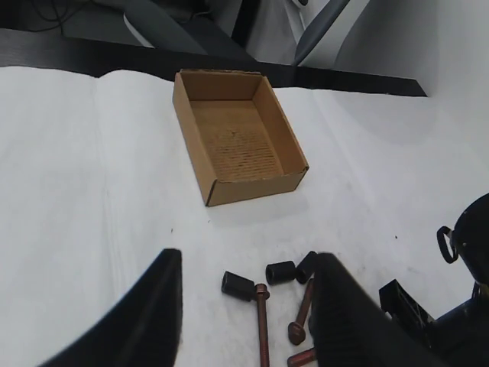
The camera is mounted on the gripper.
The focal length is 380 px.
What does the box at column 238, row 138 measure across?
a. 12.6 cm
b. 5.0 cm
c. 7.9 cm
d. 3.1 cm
a. 12.6 cm

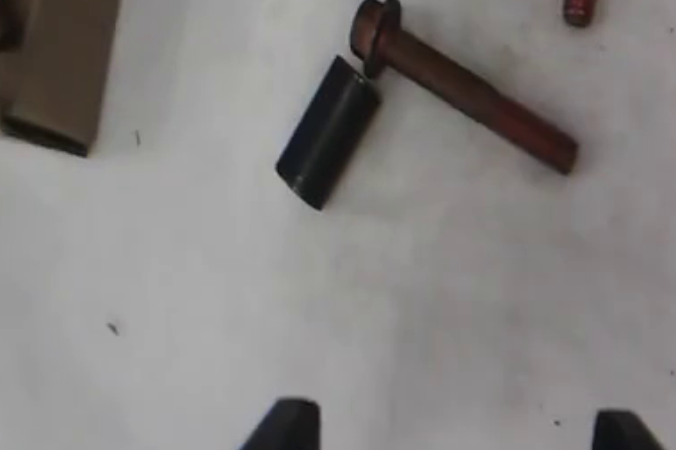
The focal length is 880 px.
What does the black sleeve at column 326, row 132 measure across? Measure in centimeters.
1.7 cm

